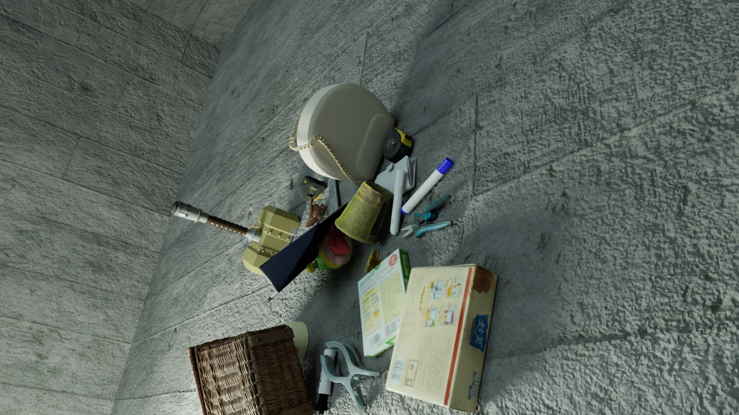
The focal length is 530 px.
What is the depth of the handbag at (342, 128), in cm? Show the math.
Opposite edges: (358, 85), (325, 176)
Actual span ≈ 21.8 cm
Span in the image = √((358 - 325)² + (176 - 85)²) = 97 px
Depth = focal length · actual span / span in the image = 530 · 21.8 / 97 = 119.1 cm
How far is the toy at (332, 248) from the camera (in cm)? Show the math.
Opposite edges: (334, 224), (307, 271)
Actual span ≈ 12.4 cm
Span in the image = √((334 - 307)² + (271 - 224)²) = 54 px
Depth = focal length · actual span / span in the image = 530 · 12.4 / 54 = 121.7 cm
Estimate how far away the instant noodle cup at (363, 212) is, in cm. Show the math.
Opposite edges: (379, 185), (352, 239)
Actual span ≈ 12.4 cm
Span in the image = √((379 - 352)² + (239 - 185)²) = 60 px
Depth = focal length · actual span / span in the image = 530 · 12.4 / 60 = 109.5 cm
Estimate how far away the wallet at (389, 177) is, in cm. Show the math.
Opposite edges: (374, 179), (415, 179)
Actual span ≈ 8.7 cm
Span in the image = 415 - 374 = 41 px
Depth = focal length · actual span / span in the image = 530 · 8.7 / 41 = 112.5 cm
